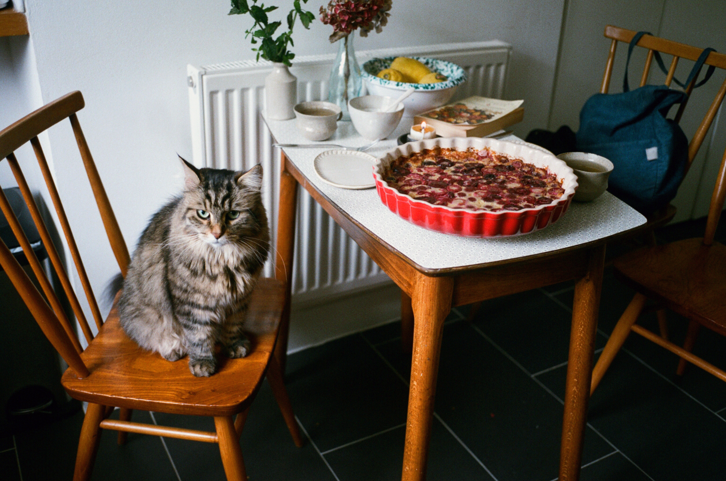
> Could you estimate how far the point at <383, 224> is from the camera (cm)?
152 centimetres
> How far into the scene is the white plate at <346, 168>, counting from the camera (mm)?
1687 millimetres
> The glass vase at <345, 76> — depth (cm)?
190 centimetres
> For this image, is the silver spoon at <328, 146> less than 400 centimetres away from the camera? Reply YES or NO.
YES
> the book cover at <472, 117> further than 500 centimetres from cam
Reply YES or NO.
NO
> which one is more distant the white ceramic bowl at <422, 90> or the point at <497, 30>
the point at <497, 30>
